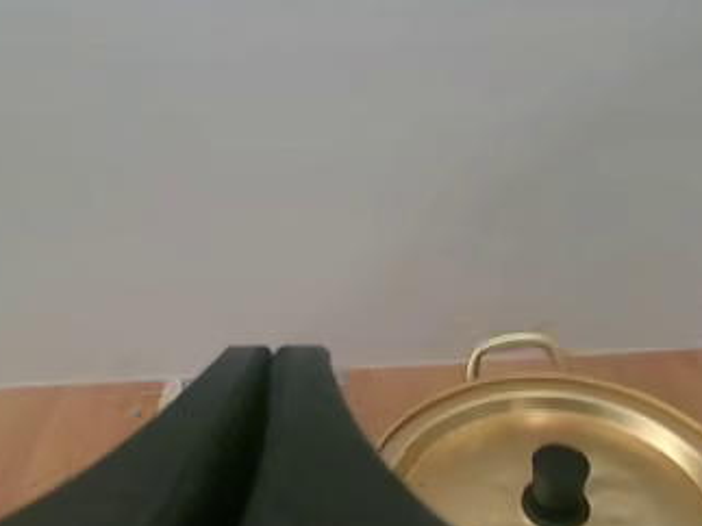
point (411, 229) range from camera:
52 cm.
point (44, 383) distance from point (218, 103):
24 cm.
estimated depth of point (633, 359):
56 cm.
